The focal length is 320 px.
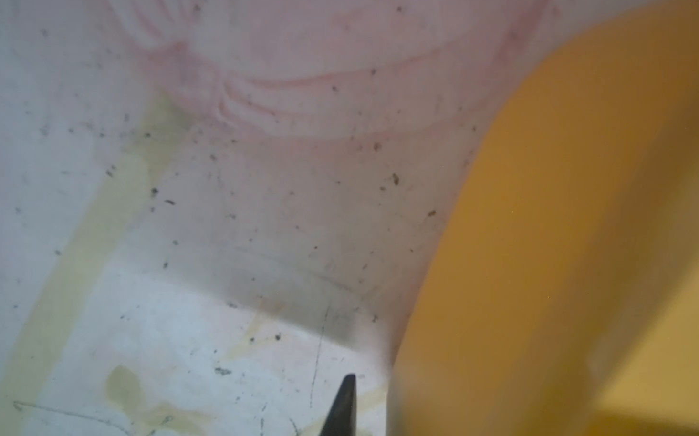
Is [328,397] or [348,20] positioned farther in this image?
[328,397]

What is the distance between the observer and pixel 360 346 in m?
0.107

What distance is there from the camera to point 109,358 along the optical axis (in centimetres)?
11.2

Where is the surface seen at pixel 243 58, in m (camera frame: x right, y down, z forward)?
(-0.025, -0.035, 0.078)

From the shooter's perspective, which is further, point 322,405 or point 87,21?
point 322,405

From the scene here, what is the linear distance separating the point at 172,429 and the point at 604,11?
0.583 feet

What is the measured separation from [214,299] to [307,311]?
0.028 m

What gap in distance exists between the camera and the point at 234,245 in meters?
0.096

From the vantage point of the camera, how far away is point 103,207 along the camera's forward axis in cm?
9.3

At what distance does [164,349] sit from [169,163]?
0.190 ft

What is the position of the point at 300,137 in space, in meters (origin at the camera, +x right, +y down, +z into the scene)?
(-0.012, -0.019, 0.084)

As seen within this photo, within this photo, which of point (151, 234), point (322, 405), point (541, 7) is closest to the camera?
point (541, 7)

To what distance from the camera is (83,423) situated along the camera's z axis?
12.2 cm

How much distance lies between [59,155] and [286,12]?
0.067 metres

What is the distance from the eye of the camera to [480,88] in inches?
3.05

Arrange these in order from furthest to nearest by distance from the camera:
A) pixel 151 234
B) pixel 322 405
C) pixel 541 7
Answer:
pixel 322 405 > pixel 151 234 > pixel 541 7

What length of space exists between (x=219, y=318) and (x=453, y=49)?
98 mm

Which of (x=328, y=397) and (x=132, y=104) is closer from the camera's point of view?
(x=132, y=104)

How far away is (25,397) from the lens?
0.118 metres

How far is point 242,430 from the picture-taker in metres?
0.122

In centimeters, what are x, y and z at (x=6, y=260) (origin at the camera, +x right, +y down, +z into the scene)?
(-9.5, 1.1, 10.0)

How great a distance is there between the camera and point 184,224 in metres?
0.094

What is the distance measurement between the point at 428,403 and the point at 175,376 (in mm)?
85
